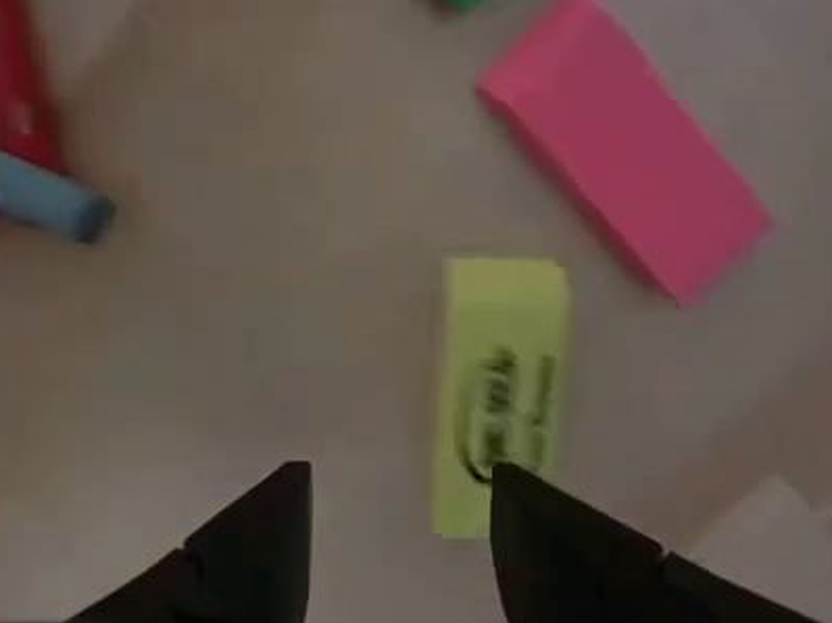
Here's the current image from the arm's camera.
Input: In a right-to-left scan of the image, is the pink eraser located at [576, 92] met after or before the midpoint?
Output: Before
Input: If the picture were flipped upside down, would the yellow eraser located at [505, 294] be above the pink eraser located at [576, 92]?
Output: Yes
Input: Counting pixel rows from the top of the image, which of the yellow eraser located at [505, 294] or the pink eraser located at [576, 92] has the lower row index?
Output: The pink eraser
